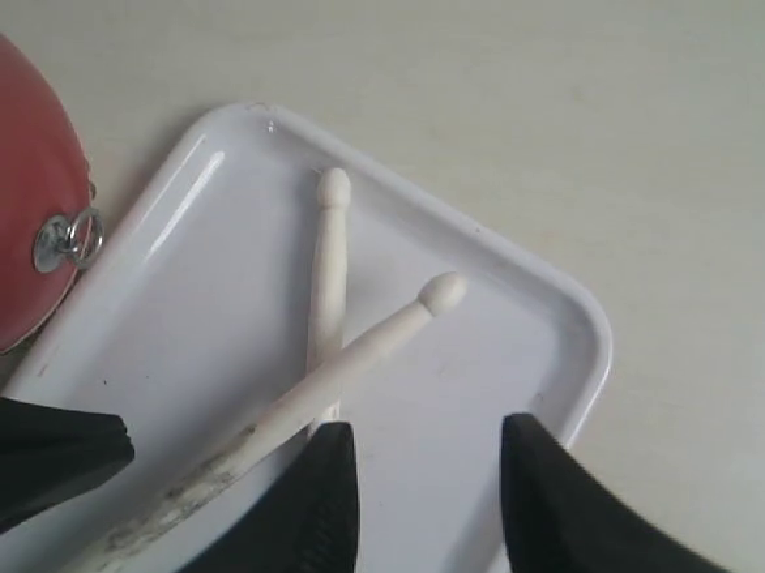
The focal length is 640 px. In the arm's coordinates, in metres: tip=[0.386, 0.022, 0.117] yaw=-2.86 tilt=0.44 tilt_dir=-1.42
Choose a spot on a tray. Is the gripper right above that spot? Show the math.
Tray: pixel (178, 338)
Where the gripper would land: (390, 393)
Gap right in the image ≈ -0.085 m
Gap up in the image ≈ 0.022 m
Image right, in the arm's axes = (cos(yaw), sin(yaw)) = (cos(-2.86), sin(-2.86)) = (-0.961, -0.278)
Image up, in the arm's axes = (-sin(yaw), cos(yaw)) = (0.278, -0.961)
Move = gap right * image right + gap up * image up = -0.085 * (-0.961, -0.278) + 0.022 * (0.278, -0.961) = (0.088, 0.002) m
Target = tip + move = (0.386, 0.022) + (0.088, 0.002) = (0.474, 0.024) m
Distance to move = sqrt(0.088^2 + 0.002^2) = 0.088 m
Lined up (within 0.02 m)? 0.088 >= 0.02, so no
